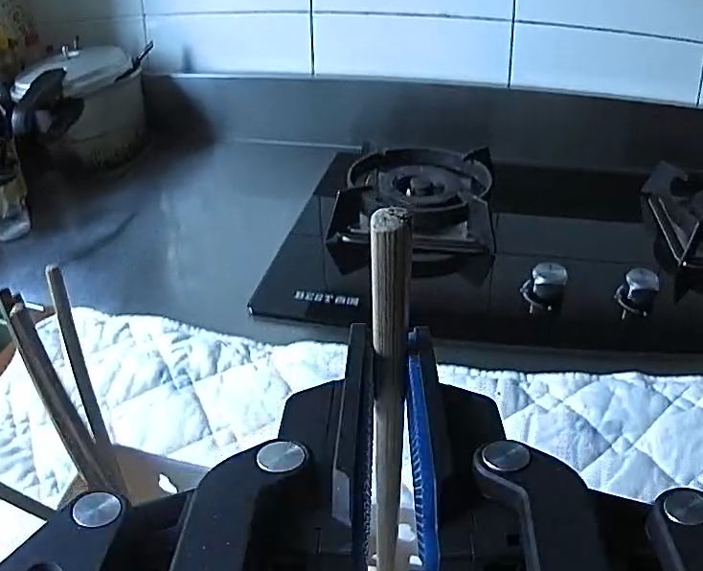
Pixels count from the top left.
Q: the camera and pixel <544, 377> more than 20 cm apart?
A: yes
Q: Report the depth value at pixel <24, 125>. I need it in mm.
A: From the lens, pixel <24, 125> is about 711 mm away.
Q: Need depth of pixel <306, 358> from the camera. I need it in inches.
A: Pixel <306, 358> sits 20.7 in from the camera.
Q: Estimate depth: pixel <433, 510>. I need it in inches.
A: From the viewpoint of this photo, pixel <433, 510> is 3.2 in away.
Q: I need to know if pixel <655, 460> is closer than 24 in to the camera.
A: yes
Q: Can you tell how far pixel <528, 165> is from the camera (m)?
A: The camera is separated from pixel <528, 165> by 0.894 m.
